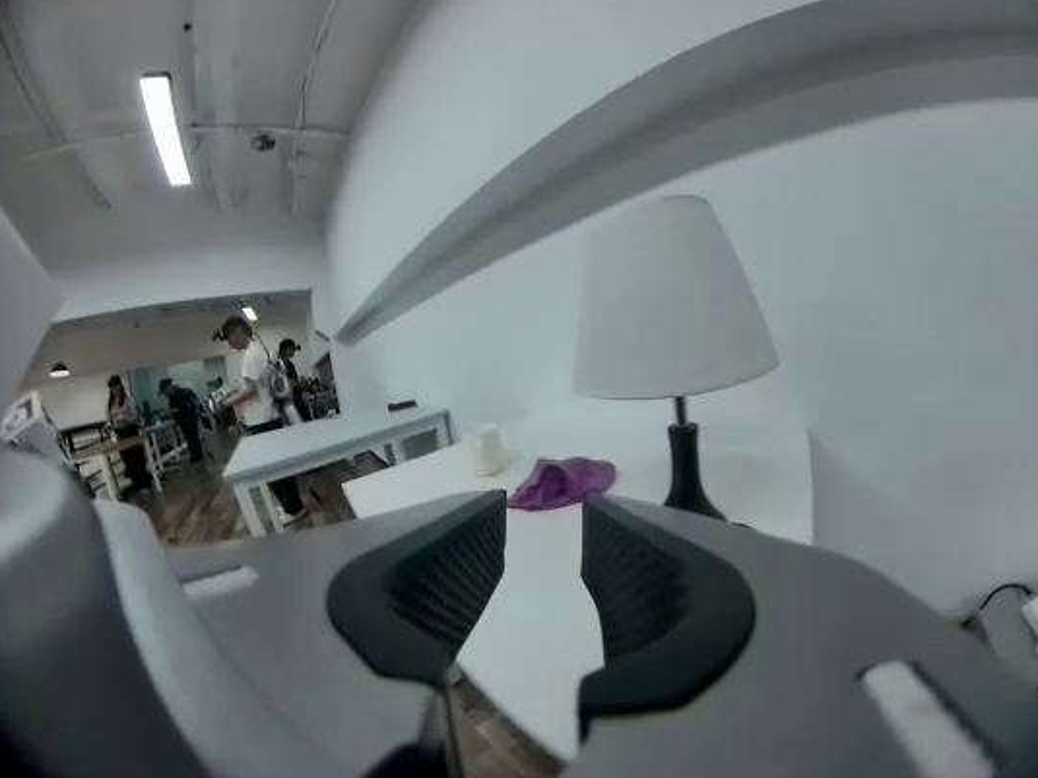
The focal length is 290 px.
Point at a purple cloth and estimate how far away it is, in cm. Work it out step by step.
Position in the image: (553, 484)
Opposite edges: (521, 486), (614, 480)
Size in pixels = sqrt((614 - 521)^2 + (486 - 480)^2) = 93 px
Physical size: about 14.7 cm
Distance from the camera = focal length * physical size / size in pixels = 290 * 14.7 / 93 = 45.8 cm
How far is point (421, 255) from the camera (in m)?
1.169
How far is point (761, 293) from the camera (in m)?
0.468
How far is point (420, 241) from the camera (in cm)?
107.3
